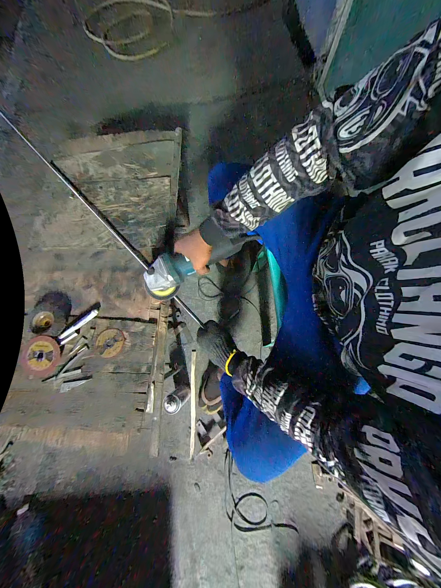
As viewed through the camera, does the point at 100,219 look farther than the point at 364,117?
Yes

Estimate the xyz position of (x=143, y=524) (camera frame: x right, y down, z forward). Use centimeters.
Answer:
(-26.5, 79.3, 67.0)

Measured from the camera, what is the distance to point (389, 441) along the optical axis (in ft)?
0.660

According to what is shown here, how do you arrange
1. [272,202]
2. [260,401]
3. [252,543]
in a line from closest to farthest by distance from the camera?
[272,202], [260,401], [252,543]

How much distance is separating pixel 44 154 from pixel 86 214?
10.77 inches

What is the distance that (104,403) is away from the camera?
0.427 m

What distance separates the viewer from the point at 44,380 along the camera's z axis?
44.0cm

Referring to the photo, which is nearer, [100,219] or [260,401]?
[260,401]

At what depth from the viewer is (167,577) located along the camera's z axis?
640 millimetres

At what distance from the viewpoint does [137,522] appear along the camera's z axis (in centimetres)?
66.2

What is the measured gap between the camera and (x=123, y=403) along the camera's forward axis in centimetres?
42.8

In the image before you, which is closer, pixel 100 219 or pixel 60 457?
pixel 60 457

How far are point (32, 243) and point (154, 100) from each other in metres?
0.592

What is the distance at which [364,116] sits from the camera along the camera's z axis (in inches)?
7.68

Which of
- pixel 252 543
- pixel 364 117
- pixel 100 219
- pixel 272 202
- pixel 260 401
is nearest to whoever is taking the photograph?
pixel 364 117

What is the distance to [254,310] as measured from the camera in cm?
88.4

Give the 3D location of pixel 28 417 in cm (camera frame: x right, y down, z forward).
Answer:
(-41.1, 26.4, 41.7)

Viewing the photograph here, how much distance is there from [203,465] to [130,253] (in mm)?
819

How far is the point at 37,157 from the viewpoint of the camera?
0.621m

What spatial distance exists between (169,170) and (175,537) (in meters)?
1.232

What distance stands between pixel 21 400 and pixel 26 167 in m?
0.688

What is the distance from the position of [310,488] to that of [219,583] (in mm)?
423

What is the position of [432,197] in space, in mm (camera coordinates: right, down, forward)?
(185, -84, 170)
